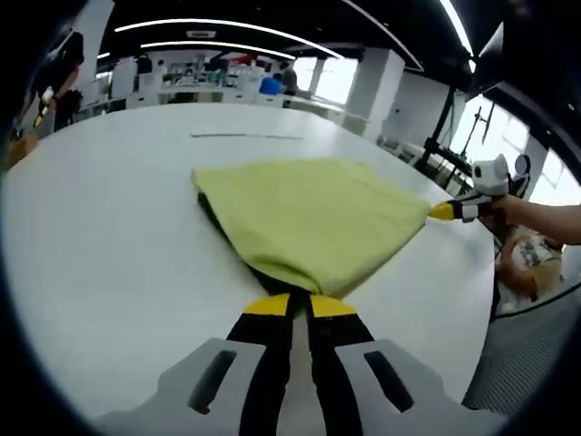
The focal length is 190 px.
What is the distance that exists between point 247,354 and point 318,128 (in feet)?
2.43

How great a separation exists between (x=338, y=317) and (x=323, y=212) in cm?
14.3

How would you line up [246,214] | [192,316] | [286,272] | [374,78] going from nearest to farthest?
[192,316], [286,272], [246,214], [374,78]

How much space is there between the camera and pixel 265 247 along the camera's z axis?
14.6cm

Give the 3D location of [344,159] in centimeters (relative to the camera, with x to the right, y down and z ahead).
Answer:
(10.9, -13.3, 43.8)

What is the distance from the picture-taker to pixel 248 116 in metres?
0.60

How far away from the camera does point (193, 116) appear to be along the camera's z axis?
0.49 metres

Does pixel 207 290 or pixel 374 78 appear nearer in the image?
pixel 207 290

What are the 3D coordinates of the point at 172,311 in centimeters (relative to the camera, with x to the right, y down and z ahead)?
(-8.3, 6.3, 9.6)

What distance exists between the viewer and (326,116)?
2661mm

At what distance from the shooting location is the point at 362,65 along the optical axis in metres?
3.14

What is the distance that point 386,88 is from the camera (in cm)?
308.8

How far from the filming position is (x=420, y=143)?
136.90 inches

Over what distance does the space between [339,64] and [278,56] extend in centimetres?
221.9

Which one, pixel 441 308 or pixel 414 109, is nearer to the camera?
pixel 441 308

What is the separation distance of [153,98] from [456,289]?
2.64m

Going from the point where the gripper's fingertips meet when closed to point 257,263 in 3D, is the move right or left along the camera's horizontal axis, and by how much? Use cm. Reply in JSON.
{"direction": "left", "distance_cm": 2.7}

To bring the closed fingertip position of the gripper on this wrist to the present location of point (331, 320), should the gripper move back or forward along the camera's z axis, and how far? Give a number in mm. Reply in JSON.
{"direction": "back", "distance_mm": 43}

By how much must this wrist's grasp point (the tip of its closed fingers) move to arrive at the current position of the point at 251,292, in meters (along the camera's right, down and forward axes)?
(-0.031, 0.005, 0.004)

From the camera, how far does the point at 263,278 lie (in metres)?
0.14

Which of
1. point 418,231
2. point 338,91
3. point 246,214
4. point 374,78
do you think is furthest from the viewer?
point 338,91

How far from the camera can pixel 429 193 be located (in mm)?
451

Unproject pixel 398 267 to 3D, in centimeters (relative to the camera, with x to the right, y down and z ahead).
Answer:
(11.2, 5.8, 18.9)

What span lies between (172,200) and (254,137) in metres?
0.29

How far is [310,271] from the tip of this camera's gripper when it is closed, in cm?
1.8

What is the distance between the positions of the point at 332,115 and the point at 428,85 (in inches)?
113.58

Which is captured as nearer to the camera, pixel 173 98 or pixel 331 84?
pixel 173 98
